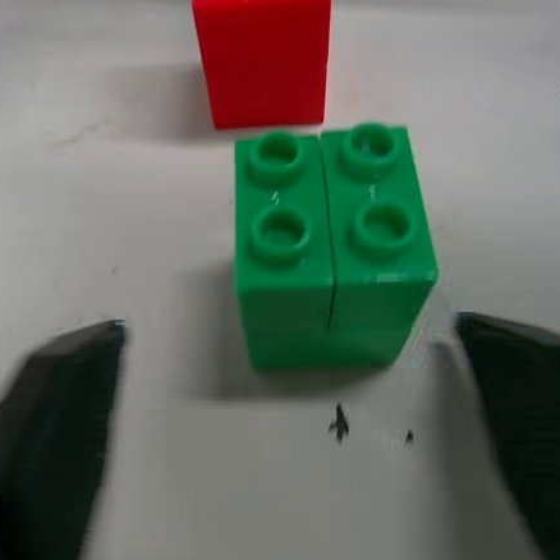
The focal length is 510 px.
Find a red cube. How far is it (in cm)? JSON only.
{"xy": [261, 58], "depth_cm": 12.2}
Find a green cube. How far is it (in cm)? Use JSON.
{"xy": [331, 242], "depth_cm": 8.6}
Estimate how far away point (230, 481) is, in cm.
10.1
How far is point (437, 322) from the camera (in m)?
0.112
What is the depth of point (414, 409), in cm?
10.5
